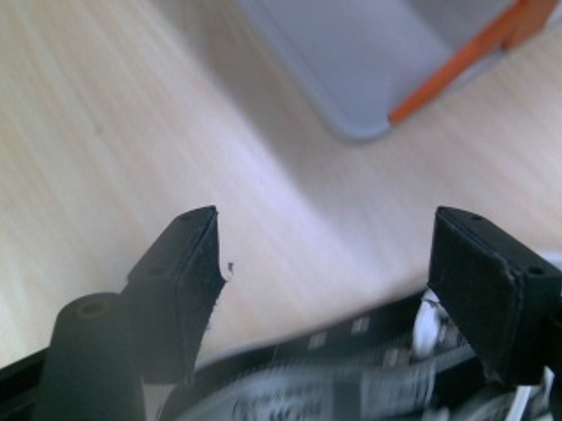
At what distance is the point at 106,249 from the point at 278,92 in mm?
150

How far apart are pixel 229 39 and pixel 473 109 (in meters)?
0.180

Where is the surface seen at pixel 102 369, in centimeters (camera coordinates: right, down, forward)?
(-2.6, 2.3, 5.5)

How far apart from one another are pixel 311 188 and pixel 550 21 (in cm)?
23.3

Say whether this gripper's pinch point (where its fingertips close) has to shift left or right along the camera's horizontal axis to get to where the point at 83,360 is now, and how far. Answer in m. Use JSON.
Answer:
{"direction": "left", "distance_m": 0.041}

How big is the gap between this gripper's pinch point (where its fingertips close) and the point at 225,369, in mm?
91

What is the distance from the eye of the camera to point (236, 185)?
9.57 inches

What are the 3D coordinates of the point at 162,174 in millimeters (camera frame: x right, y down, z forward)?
(-75, -23, 242)

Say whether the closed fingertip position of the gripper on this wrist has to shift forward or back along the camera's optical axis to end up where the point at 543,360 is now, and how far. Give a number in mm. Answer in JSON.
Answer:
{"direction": "back", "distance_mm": 41}

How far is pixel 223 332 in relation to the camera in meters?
0.221

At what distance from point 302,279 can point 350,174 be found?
0.075 meters

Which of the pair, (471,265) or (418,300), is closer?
(471,265)

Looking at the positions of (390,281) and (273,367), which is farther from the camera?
(390,281)

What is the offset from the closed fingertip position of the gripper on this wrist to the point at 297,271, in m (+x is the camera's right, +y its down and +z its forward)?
(-0.001, 0.028, 0.120)

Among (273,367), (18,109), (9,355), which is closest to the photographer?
(273,367)

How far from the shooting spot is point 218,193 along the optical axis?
0.241 m

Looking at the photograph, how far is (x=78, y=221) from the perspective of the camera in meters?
0.232

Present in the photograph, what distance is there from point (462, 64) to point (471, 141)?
6.1 centimetres

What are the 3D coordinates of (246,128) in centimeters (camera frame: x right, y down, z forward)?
(-2.2, -5.4, 25.3)

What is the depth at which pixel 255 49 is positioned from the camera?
0.268 m

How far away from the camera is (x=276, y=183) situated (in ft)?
0.803

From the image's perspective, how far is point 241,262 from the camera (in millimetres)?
232

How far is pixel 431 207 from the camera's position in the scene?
0.810 feet

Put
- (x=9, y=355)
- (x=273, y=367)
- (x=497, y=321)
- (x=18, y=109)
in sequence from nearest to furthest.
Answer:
(x=497, y=321)
(x=273, y=367)
(x=9, y=355)
(x=18, y=109)

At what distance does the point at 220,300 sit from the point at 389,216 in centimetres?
11.8

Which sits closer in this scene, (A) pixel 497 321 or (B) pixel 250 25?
(A) pixel 497 321

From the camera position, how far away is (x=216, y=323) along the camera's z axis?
22.2 centimetres
